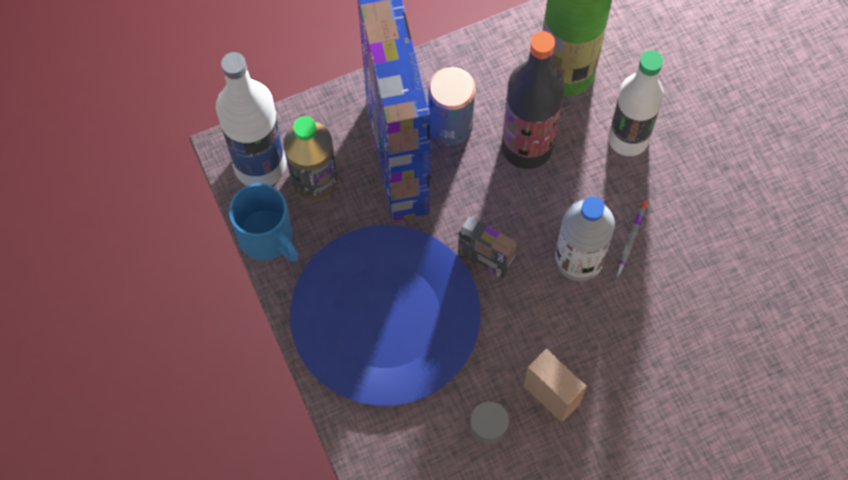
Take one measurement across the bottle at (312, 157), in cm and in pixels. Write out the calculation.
Physical span ~ 6.4 cm
Edges: (287, 162), (333, 153)
Span in the image = sqrt((333 - 287)**2 + (162 - 153)**2) = 47 px
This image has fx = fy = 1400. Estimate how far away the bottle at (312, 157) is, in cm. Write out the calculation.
Depth = focal length * physical span / span in the image = 1400 * 6.4 / 47 = 190.6 cm
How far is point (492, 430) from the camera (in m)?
1.87
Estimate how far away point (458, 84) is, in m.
1.96
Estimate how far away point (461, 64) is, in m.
2.11
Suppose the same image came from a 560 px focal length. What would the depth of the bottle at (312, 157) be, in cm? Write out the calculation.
Depth = focal length * physical span / span in the image = 560 * 6.4 / 47 = 76.3 cm
